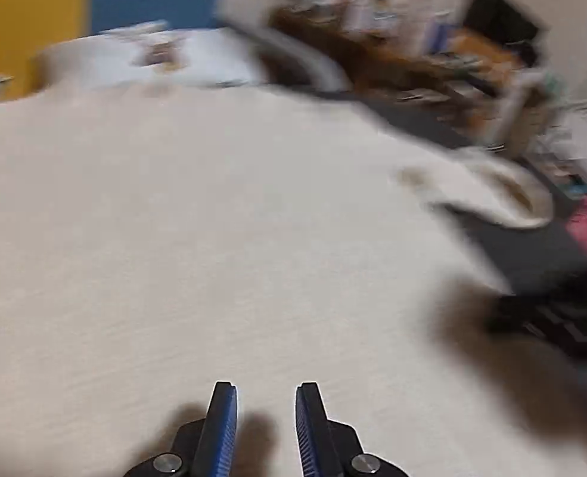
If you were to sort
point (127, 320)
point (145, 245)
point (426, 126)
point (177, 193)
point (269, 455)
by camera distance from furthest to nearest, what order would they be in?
point (426, 126) > point (177, 193) > point (145, 245) > point (127, 320) > point (269, 455)

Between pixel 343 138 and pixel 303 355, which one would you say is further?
pixel 343 138

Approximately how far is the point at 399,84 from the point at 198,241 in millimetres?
1325

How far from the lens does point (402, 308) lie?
214 millimetres

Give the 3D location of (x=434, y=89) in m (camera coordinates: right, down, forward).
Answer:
(0.582, -0.630, 1.355)

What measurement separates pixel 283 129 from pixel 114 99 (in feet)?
0.549

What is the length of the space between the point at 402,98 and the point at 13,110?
1214mm

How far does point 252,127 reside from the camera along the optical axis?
32.9cm

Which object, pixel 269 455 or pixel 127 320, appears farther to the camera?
pixel 127 320

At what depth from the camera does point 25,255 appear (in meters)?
0.155

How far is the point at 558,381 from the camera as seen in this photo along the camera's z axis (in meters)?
0.214

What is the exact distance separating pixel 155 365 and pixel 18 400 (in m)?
0.063

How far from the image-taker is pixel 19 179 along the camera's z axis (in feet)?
0.637

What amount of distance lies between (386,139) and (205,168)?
24.3cm

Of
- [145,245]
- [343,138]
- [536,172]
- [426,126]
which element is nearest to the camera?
[145,245]

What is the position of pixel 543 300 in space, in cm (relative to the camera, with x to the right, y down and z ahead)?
(15.5, 3.1, 18.5)

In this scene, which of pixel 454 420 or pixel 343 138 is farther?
pixel 343 138

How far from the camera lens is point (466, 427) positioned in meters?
0.162

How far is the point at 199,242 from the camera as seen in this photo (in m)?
0.201

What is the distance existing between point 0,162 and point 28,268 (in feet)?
0.389

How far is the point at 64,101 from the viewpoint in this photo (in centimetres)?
27.9

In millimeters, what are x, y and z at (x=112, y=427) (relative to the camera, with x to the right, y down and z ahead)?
(-68, 70, 112)

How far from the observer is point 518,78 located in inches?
68.88
